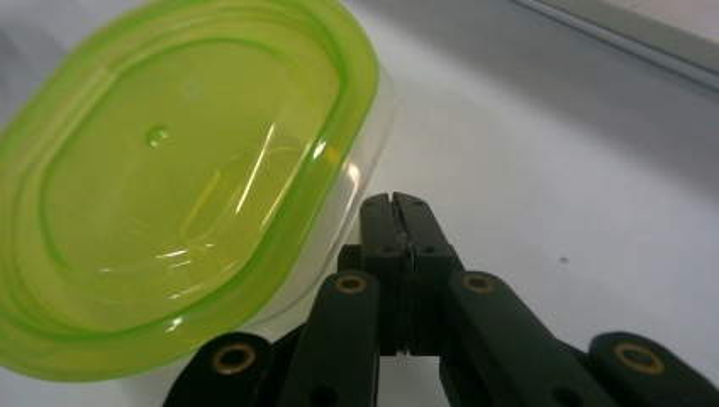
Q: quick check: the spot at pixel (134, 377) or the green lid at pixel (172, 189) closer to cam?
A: The closer one is the spot at pixel (134, 377).
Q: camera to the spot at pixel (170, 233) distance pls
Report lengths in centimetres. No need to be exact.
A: Looks like 14 cm.
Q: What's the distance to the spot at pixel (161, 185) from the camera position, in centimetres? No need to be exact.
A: Maybe 16 cm.
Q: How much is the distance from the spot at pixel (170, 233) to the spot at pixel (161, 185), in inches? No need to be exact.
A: The distance is about 1 in.
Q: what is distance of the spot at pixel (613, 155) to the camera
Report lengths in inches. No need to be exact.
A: 5 in from the camera.
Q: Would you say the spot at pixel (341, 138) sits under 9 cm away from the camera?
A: no
